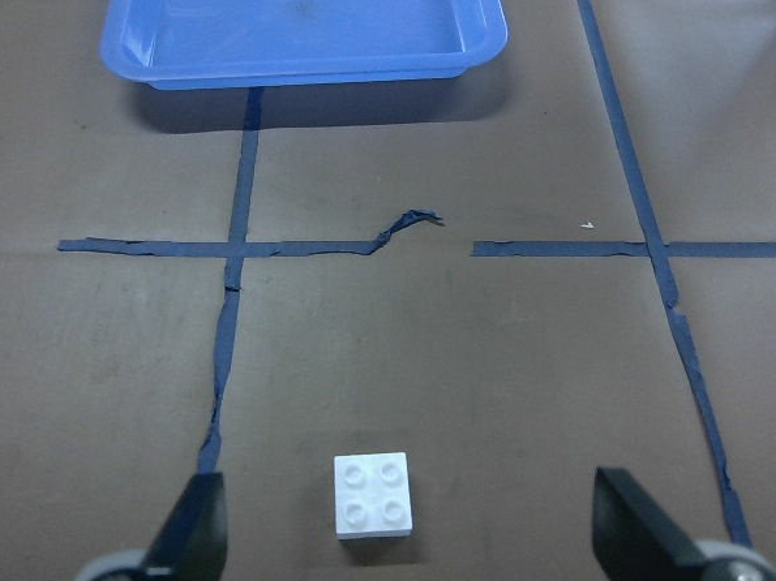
Imagine arms parked at each side of the frame. Which arm, right or left, would need to stretch more to reach the tray at (194, 21)?
right

In normalised coordinates running from -1 at the right edge to +1 at the left edge, is the tray at (194, 21)'s horizontal coordinate positive or negative?
positive

